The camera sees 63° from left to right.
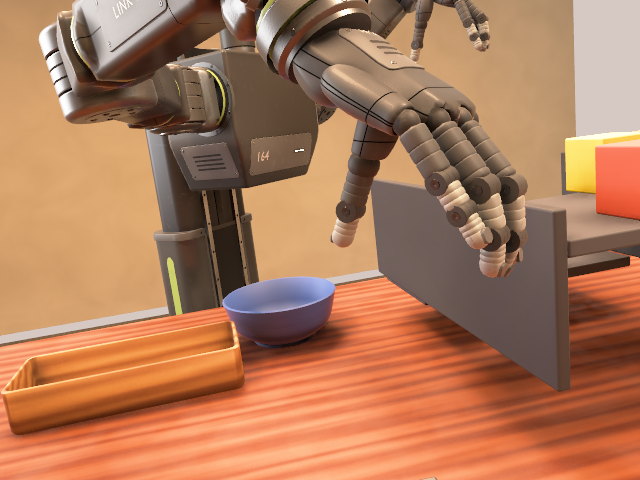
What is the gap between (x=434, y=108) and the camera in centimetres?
24.5

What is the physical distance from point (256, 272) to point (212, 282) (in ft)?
0.484

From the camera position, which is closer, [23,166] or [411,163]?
[23,166]

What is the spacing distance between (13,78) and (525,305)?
364.3 centimetres

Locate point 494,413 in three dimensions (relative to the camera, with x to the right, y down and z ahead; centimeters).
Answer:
(14.4, 14.3, 43.4)

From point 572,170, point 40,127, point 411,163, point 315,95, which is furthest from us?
point 411,163

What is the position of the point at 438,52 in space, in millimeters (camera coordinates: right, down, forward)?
(854, -1351, 3796)

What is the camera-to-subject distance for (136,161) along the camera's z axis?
11.339 ft

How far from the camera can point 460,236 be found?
439 millimetres

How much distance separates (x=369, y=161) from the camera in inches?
11.88

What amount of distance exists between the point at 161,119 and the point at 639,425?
65.1cm

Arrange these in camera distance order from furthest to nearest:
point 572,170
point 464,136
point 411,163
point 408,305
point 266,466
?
point 411,163, point 408,305, point 572,170, point 266,466, point 464,136

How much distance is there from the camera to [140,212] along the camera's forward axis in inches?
138.38

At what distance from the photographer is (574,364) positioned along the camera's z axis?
0.500m

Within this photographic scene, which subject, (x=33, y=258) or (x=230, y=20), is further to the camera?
(x=33, y=258)

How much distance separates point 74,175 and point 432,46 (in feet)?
8.548

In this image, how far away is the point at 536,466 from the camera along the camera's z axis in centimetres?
36.4

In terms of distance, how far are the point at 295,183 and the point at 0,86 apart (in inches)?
75.64

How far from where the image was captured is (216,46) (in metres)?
3.450

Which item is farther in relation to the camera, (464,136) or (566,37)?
(566,37)

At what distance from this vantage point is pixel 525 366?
1.224ft

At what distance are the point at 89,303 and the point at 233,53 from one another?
3.099 m

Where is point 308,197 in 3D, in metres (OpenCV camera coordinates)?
(-0.082, -0.303, 3.757)
